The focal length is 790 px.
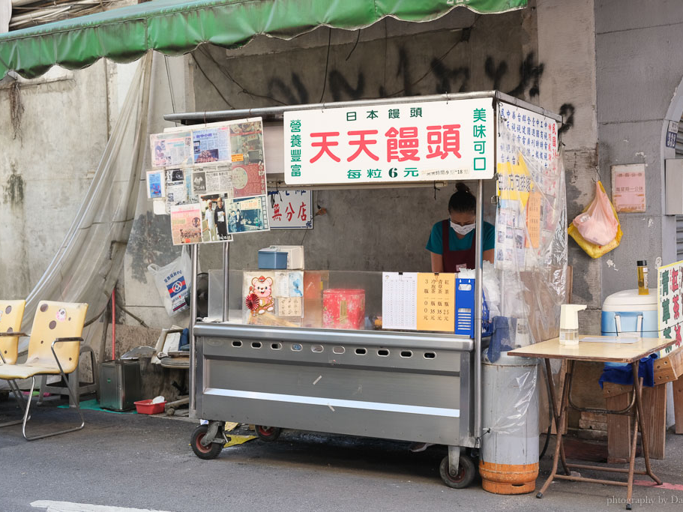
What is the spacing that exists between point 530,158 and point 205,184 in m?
2.34

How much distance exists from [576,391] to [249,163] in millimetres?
3250

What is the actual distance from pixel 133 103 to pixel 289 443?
4.07m

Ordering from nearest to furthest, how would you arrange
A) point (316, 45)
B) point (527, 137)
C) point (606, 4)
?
1. point (527, 137)
2. point (606, 4)
3. point (316, 45)

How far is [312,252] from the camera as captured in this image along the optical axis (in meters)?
7.87

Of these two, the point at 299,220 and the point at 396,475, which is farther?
the point at 299,220

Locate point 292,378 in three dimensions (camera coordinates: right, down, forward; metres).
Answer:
(-0.35, 0.88, 5.66)

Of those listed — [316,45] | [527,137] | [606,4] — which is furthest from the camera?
[316,45]

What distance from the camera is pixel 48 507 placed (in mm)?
4936

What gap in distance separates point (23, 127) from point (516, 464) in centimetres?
723

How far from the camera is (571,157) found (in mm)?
6447

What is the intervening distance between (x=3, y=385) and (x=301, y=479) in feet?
12.5

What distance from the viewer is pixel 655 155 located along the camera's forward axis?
20.3 ft

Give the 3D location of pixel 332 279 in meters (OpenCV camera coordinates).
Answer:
(-0.07, 0.17, 5.76)

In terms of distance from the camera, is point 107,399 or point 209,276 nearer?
point 209,276

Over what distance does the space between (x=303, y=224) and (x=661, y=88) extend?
3486 mm

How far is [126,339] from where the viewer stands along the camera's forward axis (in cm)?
888

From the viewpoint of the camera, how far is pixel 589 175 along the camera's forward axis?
252 inches

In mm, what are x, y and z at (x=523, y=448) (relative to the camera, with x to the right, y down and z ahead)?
(1158, 1225, 5002)

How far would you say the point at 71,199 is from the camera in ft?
30.0

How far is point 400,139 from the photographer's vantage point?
16.8 feet

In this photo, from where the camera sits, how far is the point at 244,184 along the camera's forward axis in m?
5.70
